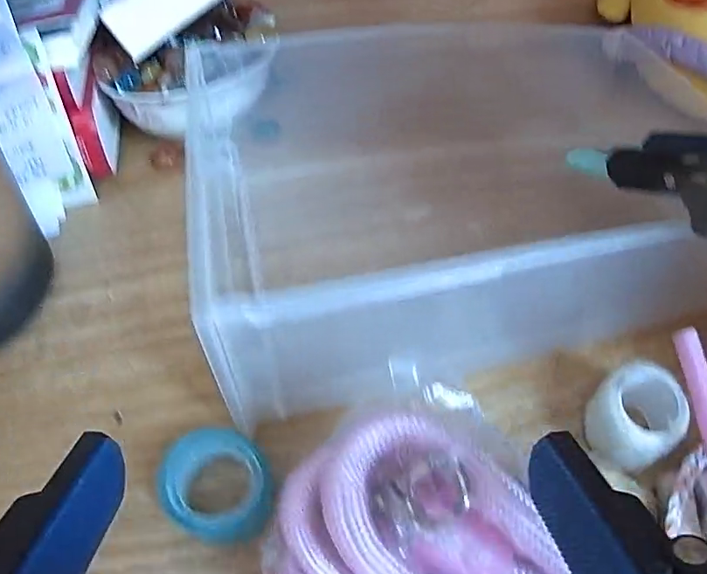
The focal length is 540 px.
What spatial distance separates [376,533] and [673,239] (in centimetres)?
13.8

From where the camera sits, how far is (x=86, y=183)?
0.878 ft

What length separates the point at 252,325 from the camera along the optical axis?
0.139 m

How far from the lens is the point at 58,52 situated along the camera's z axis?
0.690 feet

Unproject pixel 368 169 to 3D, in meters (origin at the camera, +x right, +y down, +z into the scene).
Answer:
(0.008, -0.064, 0.290)

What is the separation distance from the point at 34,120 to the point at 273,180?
13.2 cm

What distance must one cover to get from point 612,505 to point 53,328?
9.19 inches

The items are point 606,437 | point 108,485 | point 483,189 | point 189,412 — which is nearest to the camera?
point 108,485

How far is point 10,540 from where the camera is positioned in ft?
0.218

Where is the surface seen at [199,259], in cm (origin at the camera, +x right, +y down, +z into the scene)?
(-4.2, -0.8, 14.5)

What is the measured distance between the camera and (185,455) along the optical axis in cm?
17.1

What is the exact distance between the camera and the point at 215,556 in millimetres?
164

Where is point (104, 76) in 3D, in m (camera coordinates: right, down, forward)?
(-0.135, -0.116, 0.256)

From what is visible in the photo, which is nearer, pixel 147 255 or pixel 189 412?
pixel 189 412

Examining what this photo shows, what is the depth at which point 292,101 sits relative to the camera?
26.8 cm

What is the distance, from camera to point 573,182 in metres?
0.290

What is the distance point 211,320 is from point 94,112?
0.181m

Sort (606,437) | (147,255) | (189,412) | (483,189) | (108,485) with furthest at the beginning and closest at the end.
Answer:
(483,189), (147,255), (189,412), (606,437), (108,485)

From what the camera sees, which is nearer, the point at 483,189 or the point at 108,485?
the point at 108,485

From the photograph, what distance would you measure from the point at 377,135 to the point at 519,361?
0.504ft

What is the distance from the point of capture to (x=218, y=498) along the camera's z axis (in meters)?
0.178

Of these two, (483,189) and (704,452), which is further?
(483,189)

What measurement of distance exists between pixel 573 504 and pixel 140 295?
8.14 inches
